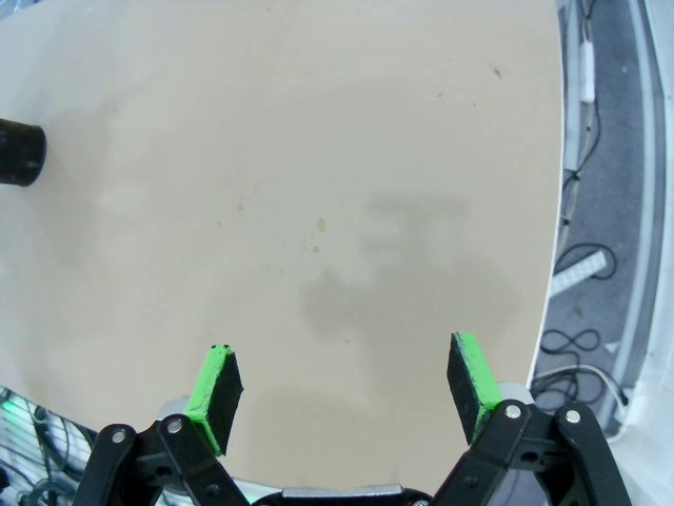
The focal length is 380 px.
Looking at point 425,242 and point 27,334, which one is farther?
point 27,334

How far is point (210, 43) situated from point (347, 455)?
454 millimetres

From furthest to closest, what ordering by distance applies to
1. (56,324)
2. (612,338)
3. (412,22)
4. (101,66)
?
(612,338) > (56,324) > (101,66) > (412,22)

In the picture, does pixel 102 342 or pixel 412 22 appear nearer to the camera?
pixel 412 22

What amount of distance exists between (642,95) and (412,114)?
4.697 ft

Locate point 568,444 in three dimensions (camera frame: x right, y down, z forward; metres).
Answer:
(0.065, 0.052, 0.084)

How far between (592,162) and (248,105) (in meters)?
1.242

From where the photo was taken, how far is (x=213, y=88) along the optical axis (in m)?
0.342

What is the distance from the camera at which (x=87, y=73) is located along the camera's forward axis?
0.349m

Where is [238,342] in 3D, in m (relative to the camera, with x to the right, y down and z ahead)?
(-0.098, 0.080, 0.361)

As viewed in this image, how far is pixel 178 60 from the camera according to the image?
34.2 cm

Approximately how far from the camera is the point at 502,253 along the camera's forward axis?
0.338m

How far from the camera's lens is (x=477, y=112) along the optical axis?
32.8 centimetres

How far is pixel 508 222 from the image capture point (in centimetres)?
33.5

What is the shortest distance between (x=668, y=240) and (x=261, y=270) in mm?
1504

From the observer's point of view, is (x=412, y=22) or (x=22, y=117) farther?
(x=22, y=117)

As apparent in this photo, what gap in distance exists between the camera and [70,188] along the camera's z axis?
0.361 metres

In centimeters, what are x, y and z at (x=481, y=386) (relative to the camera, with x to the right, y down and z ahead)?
(4.5, 3.9, 10.8)

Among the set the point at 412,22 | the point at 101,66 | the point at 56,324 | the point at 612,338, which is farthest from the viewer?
the point at 612,338

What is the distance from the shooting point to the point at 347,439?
36.3cm

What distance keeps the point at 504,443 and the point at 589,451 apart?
2.8cm

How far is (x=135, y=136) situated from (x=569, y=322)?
1323 mm

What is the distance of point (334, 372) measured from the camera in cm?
35.7
